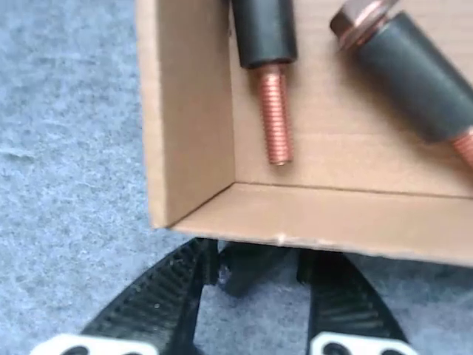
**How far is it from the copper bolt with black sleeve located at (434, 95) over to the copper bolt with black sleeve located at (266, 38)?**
The actual distance between the copper bolt with black sleeve located at (434, 95) and the copper bolt with black sleeve located at (266, 38) is close to 5 cm.

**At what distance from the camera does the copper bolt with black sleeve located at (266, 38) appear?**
Relative to the camera, the copper bolt with black sleeve located at (266, 38) sits at a depth of 9 cm.

